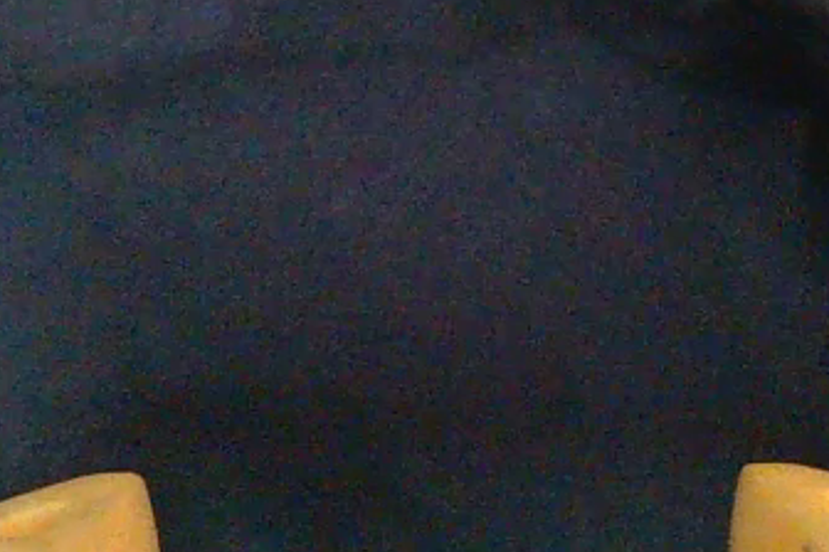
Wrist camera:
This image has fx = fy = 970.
Operator: gripper pushed 8.8cm where it points... still short of the black t-shirt at (430,62)? Write 1 for yes and 0 for no.
Robot: 0
Operator: Give me the in-plane correction for aiming the gripper at the black t-shirt at (430,62).
Robot: 0.1cm left and 3.2cm up.
